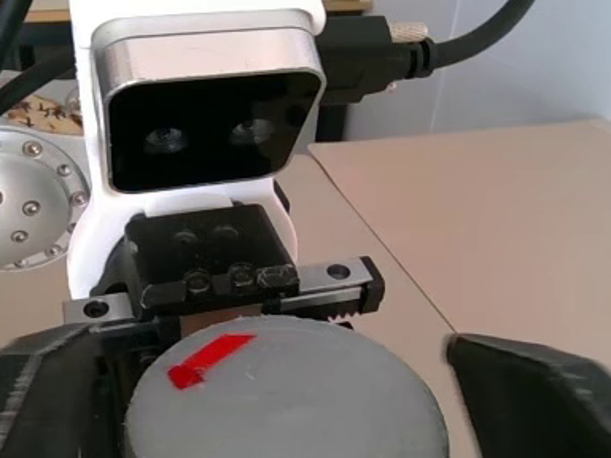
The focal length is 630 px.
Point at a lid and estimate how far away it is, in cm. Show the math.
Location: (284, 449)
Edges: (129, 455), (447, 455)
Size in pixels = 447 - 129 = 318 px
True size ~ 4.4 cm
Depth = focal length * true size / size in pixels = 630 * 4.4 / 318 = 8.7 cm
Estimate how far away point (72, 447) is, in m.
0.09
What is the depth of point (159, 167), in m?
0.13
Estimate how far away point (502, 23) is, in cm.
13.6
